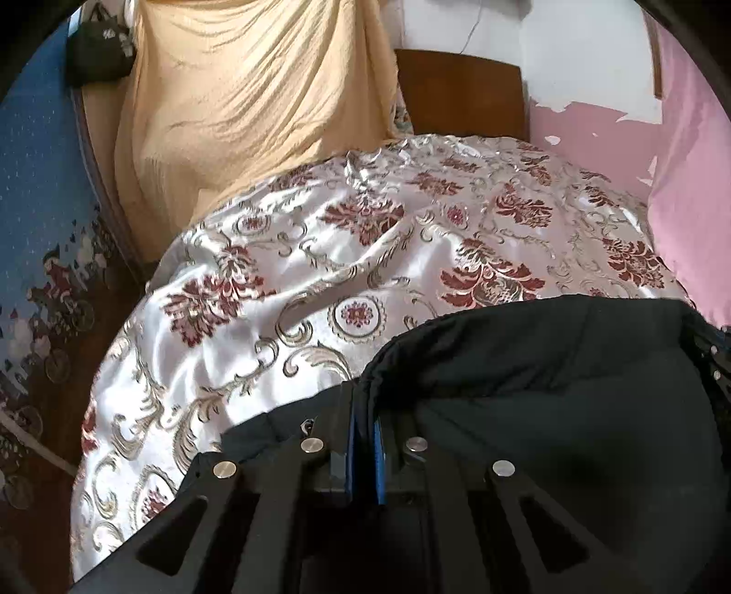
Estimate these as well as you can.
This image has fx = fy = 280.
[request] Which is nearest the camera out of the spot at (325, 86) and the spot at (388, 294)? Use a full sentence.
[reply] When the spot at (325, 86) and the spot at (388, 294) are compared by distance to the camera, the closer is the spot at (388, 294).
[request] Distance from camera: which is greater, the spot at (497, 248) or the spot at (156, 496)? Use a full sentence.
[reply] Of the spot at (497, 248) and the spot at (156, 496), the camera is farther from the spot at (497, 248).
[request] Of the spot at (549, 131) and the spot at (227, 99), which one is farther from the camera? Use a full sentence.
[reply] Comparing how far the spot at (227, 99) and the spot at (549, 131) are from the camera, the farther is the spot at (549, 131).
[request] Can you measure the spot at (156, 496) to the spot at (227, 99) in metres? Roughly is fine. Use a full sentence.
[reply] The 3D distance between the spot at (156, 496) and the spot at (227, 99) comes to 1.08 metres.
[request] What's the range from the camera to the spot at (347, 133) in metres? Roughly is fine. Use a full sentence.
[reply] Along the camera's viewing axis, the spot at (347, 133) is 0.88 metres out.
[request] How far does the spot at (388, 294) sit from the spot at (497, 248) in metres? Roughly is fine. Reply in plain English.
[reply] Straight-line distance, the spot at (497, 248) to the spot at (388, 294): 0.22 metres.
